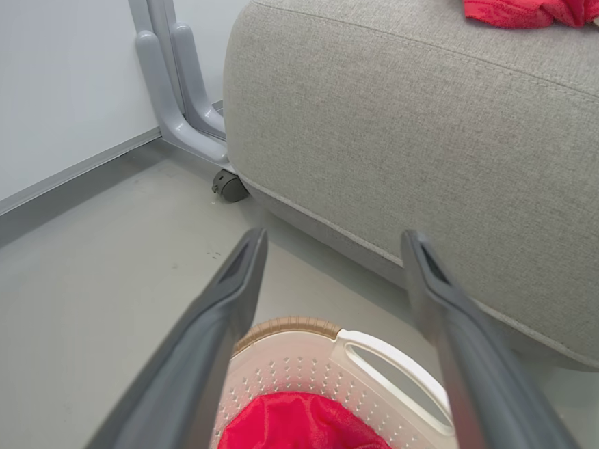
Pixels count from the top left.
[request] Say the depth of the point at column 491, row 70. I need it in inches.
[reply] 9.4
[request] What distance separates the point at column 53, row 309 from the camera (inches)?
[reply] 17.5
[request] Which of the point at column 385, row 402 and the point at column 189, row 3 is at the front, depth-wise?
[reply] point at column 385, row 402
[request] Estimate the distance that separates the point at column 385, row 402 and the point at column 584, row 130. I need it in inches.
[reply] 9.9
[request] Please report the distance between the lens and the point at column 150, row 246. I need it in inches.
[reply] 20.6
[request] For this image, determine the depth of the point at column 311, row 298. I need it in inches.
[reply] 18.1
